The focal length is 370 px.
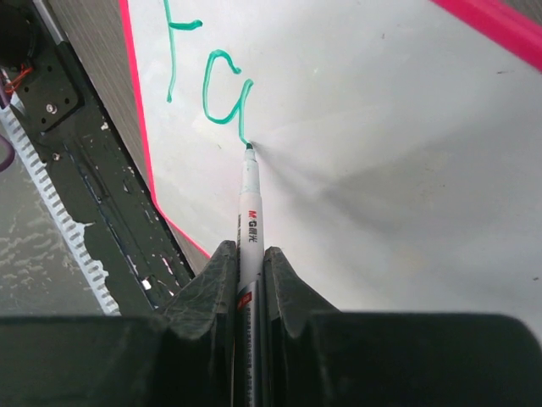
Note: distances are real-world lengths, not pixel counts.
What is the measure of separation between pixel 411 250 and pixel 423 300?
0.108 feet

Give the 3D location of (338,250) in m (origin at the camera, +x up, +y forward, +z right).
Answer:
(-0.024, 0.186, 0.034)

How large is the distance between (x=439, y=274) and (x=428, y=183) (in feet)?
0.148

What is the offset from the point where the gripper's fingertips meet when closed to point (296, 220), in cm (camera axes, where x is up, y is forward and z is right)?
(1.1, 4.3, 2.1)

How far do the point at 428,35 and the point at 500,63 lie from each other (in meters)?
0.019

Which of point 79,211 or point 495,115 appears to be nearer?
point 495,115

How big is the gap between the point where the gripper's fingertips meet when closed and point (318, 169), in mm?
44

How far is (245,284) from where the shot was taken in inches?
4.58

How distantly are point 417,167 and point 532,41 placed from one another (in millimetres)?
47

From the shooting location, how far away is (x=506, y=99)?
0.306 ft

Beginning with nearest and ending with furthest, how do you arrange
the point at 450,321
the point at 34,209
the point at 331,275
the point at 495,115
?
the point at 450,321 < the point at 495,115 < the point at 331,275 < the point at 34,209

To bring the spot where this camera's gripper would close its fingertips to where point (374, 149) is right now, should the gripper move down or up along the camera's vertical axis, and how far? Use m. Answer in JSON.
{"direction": "up", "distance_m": 0.039}

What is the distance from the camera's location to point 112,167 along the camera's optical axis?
395mm

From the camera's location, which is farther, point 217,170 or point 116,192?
point 116,192

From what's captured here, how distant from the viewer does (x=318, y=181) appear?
15.9cm

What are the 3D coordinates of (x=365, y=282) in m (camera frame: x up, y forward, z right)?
(-0.041, 0.189, 0.048)

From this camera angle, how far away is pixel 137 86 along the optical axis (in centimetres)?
21.4

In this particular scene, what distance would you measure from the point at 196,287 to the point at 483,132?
0.089 m

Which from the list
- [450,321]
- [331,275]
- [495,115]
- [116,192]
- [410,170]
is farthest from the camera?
[116,192]

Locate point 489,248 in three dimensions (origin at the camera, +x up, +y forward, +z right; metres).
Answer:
(-0.015, 0.126, 0.074)

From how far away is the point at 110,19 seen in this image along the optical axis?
0.371m

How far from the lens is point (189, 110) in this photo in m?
0.193

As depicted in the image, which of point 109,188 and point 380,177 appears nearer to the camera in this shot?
point 380,177

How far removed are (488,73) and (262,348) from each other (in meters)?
0.089

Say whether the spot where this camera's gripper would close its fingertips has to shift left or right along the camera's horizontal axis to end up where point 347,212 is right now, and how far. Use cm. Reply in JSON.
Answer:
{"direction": "right", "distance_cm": 4.1}

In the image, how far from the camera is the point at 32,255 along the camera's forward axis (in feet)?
1.444

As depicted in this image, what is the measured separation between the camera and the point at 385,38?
3.99 inches
